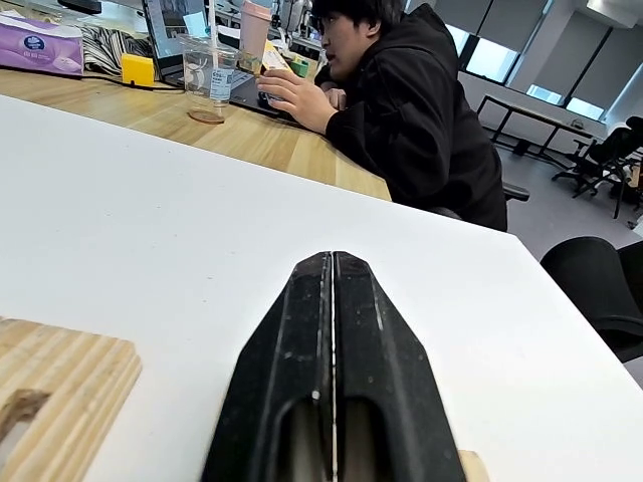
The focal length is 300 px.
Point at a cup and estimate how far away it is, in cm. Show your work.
Pixel: (208, 79)
Opposite edges: (184, 79), (231, 79)
Apparent size = 231 - 184 = 47 px
Real size ≈ 8.2 cm
Depth = focal length · real size / apparent size = 300 · 8.2 / 47 = 52.3 cm
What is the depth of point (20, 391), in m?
0.12
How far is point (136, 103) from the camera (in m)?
0.55
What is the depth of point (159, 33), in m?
0.68
